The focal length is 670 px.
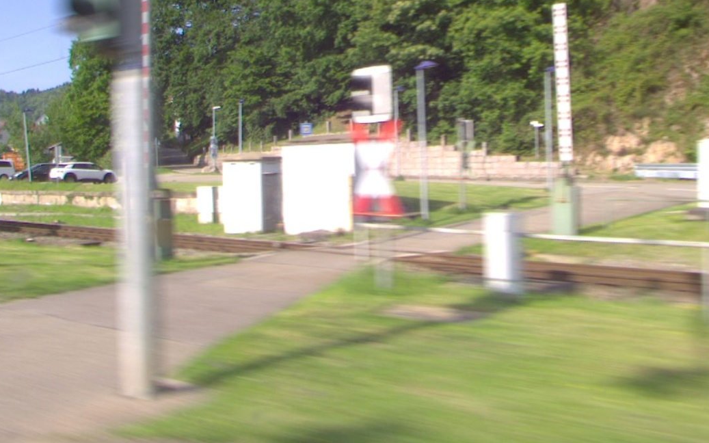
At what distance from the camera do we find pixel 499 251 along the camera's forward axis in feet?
26.0

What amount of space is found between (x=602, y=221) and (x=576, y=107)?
2104 centimetres

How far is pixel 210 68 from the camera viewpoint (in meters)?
73.8

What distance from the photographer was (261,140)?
230 ft

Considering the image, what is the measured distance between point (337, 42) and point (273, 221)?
30.6 meters

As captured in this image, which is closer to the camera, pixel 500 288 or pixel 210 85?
pixel 500 288

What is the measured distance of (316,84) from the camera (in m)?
52.4

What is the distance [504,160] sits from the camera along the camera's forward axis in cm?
3846

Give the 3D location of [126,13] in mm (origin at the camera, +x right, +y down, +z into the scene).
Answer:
(-1563, -1376, 4535)

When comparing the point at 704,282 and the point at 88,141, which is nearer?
the point at 704,282

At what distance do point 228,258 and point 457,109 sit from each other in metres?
29.6

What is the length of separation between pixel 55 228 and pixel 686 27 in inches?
1355

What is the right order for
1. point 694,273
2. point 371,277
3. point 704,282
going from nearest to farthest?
point 371,277 → point 704,282 → point 694,273

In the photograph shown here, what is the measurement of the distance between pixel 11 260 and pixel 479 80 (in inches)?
1320

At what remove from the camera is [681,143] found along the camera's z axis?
34052 mm

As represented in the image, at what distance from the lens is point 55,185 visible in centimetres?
3968

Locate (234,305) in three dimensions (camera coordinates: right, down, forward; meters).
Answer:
(-1.55, 1.03, 8.73)

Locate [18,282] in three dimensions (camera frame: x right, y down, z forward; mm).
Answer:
(-4868, 847, 9807)

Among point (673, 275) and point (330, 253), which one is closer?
point (673, 275)

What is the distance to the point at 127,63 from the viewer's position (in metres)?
4.55

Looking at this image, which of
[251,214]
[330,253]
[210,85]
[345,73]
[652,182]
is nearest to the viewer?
[330,253]

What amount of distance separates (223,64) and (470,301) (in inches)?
2704

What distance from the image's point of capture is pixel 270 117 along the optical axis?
209ft
